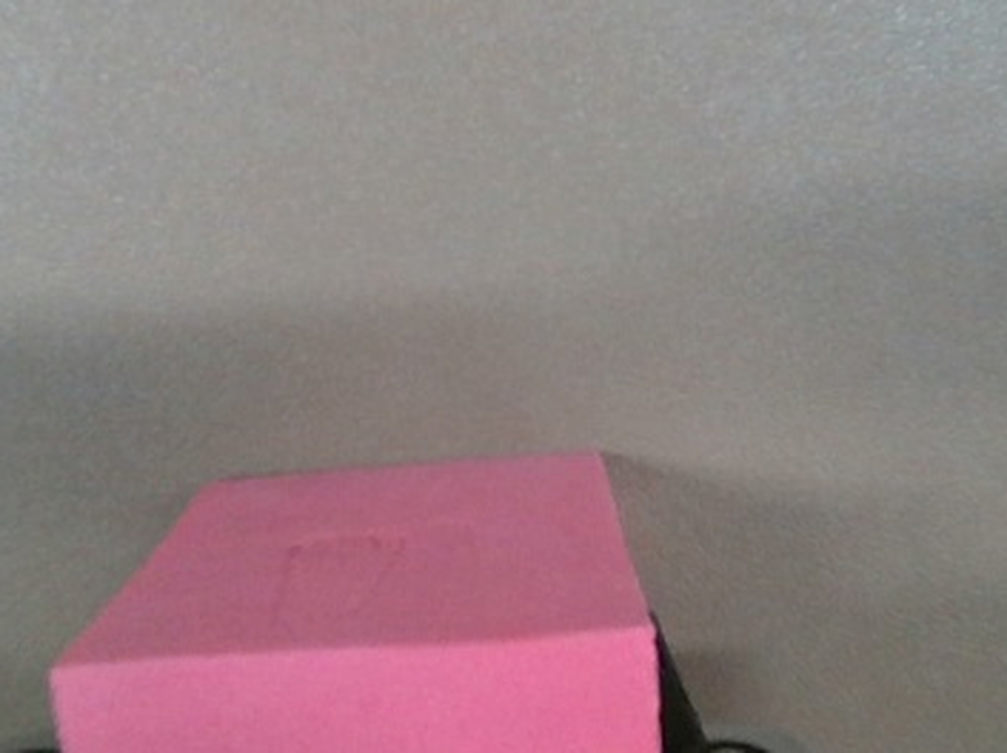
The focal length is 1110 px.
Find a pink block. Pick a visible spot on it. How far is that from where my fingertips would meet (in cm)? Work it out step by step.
Where the fingertips would meet: pixel (407, 657), depth ≈ 16.4 cm
Pink block: pixel (363, 708), depth ≈ 10.4 cm
Ahead = object depth − fingertip depth = 10.4 − 16.4 = -6.0 cm
Right of the fingertips ≈ 0.0 cm
Down from the fingertips ≈ -1.7 cm
Total distance = √(ahead² + right² + down²) = √((-6.0)² + 0.0² + (-1.7)²) = 6.2 cm
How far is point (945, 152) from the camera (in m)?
0.156
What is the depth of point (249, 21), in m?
0.161
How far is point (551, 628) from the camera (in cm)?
10.5
